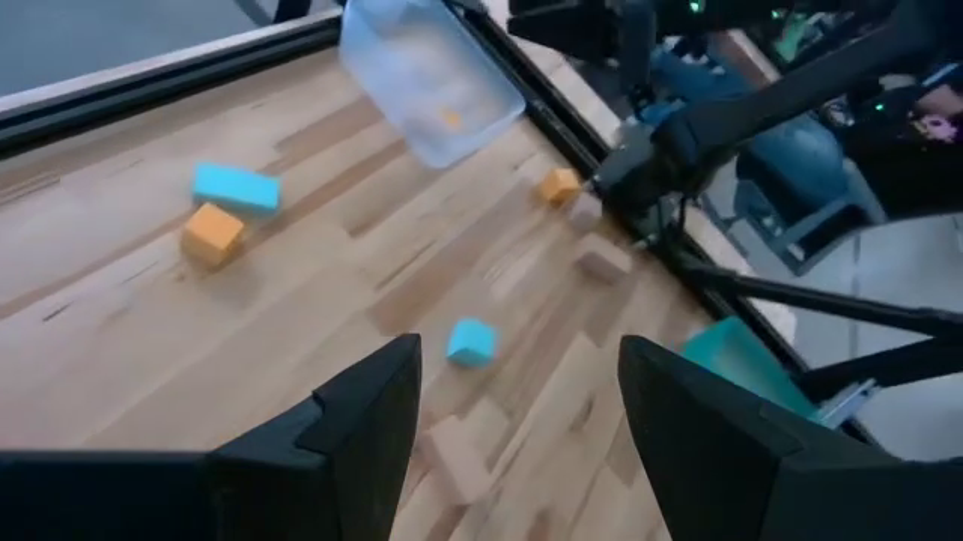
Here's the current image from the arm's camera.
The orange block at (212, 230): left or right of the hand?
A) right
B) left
B
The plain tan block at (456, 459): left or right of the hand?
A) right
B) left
B
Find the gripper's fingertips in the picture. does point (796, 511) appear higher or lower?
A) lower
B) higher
A
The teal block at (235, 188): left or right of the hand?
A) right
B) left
B
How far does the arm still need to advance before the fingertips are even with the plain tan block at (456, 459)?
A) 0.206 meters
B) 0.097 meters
A
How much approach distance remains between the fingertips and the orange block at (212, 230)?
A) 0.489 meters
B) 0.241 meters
B
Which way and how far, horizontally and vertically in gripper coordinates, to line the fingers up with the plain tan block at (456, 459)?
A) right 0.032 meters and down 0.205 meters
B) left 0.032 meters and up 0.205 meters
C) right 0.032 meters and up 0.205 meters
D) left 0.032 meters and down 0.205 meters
D
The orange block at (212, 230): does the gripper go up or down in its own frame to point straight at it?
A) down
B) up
A
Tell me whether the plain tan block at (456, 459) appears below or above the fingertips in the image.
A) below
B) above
A
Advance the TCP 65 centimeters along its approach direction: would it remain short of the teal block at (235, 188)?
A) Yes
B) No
B
